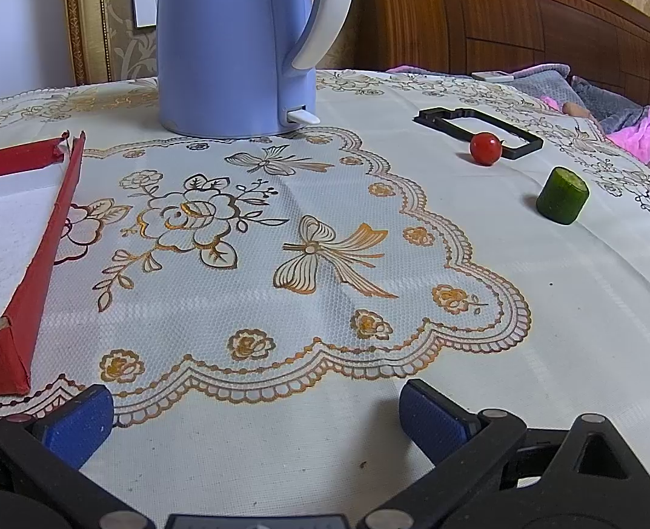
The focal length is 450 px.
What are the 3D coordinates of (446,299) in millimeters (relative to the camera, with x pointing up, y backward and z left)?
(-16, -208, -57)

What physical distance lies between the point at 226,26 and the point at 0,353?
11.19 inches

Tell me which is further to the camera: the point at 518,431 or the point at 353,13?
the point at 353,13

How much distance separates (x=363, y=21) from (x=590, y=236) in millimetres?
844

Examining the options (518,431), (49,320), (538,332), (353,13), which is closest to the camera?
(518,431)

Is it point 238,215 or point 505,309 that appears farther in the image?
point 238,215

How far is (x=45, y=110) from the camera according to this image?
434mm

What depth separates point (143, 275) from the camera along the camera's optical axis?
0.204 meters

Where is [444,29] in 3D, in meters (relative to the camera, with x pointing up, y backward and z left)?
(0.559, -0.962, -0.302)

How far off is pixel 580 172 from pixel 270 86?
0.959ft

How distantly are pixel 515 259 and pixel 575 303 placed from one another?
44 mm

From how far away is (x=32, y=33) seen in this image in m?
0.682

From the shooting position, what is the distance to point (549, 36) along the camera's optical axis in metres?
1.145

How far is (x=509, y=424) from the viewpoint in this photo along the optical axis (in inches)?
3.45

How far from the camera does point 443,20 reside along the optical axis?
0.953 m

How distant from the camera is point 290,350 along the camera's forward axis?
0.173 metres

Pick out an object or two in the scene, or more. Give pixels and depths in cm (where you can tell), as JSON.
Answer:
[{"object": "blue electric kettle", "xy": [238, 10], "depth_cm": 30.3}, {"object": "cream lace tablecloth", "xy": [323, 265]}]

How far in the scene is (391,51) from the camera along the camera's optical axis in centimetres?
91.2
